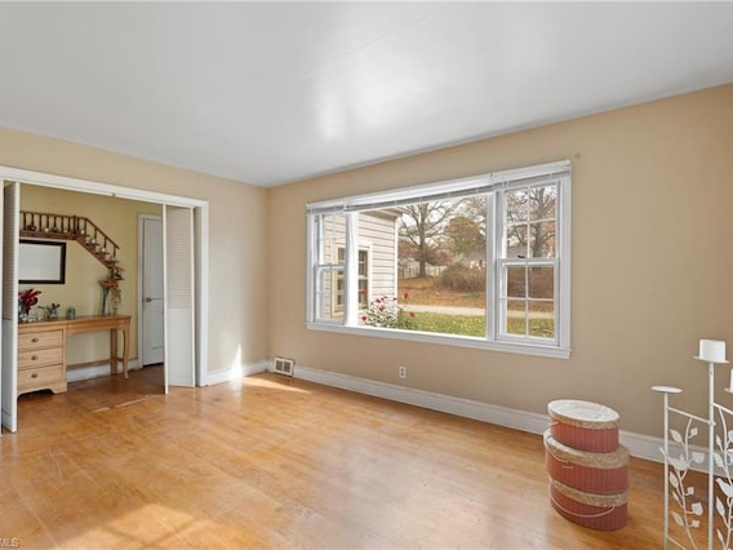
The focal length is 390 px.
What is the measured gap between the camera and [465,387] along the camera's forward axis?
3.69 m

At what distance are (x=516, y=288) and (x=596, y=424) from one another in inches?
57.9

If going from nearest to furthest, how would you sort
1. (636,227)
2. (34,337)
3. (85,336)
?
(636,227) < (34,337) < (85,336)

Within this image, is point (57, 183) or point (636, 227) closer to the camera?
point (636, 227)

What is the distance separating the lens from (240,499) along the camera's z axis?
2386mm

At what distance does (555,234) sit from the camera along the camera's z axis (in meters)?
3.23

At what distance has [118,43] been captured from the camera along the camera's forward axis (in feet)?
7.19

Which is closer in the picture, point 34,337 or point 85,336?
point 34,337

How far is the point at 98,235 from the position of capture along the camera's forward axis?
17.6ft

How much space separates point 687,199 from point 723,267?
0.51 metres

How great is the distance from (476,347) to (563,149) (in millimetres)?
1878

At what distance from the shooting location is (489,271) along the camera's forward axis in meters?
3.53

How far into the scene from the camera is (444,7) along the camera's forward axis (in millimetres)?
1855

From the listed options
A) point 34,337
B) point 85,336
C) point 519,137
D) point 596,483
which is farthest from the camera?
point 85,336

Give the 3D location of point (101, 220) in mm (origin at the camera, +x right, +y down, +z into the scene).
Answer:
(-3612, -748, 5373)

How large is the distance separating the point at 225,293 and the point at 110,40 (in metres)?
3.34

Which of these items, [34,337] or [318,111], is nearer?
[318,111]

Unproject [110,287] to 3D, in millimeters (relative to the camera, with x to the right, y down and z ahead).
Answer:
(-3435, 165, 5286)

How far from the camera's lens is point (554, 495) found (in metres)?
2.25

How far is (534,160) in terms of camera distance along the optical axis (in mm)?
3275

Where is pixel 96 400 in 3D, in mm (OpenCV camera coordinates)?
(-2927, 1365, 4271)

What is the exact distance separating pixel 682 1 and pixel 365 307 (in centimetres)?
379

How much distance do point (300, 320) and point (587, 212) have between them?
3.60m
